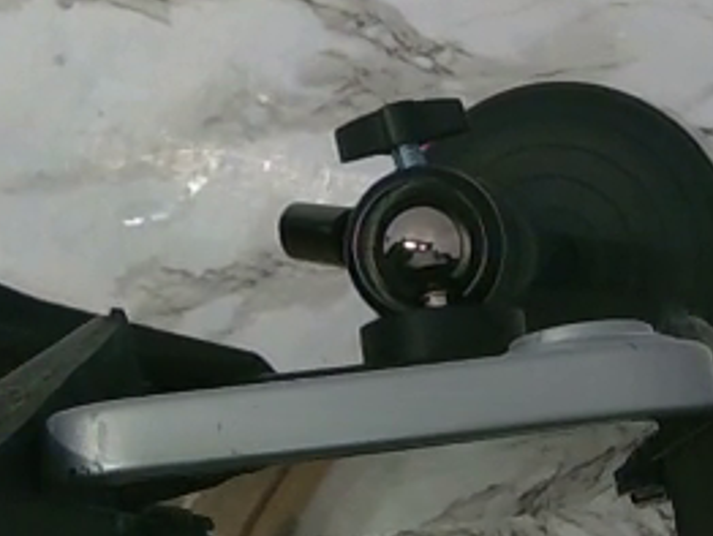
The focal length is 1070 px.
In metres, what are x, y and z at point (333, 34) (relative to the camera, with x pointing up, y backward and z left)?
(0.082, -0.371, 0.008)

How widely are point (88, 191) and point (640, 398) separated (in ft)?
1.076

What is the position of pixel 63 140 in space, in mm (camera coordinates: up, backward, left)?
(48, -407, 109)

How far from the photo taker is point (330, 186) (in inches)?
14.61

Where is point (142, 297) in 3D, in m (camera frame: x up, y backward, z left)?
(-0.010, -0.396, 0.077)

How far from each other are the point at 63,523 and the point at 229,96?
276 millimetres

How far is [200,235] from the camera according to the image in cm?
38.8

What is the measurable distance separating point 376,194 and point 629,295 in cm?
17.0

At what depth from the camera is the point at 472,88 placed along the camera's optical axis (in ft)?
1.161

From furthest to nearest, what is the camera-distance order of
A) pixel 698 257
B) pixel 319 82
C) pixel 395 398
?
pixel 319 82 → pixel 698 257 → pixel 395 398

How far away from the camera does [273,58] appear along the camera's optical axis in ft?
1.242

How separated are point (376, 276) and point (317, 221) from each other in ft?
0.100

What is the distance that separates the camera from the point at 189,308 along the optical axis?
15.32 inches

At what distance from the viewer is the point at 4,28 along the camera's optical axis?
416mm

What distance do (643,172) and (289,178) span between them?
12.3 centimetres

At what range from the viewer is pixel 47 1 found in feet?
1.344

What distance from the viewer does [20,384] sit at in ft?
0.401

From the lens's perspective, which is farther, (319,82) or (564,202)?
(319,82)

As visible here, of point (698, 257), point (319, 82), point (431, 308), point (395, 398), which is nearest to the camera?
point (395, 398)

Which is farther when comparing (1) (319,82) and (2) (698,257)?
(1) (319,82)

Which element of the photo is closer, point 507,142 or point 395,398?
point 395,398

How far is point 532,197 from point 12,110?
0.206 meters

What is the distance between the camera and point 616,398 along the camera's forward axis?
0.103 meters
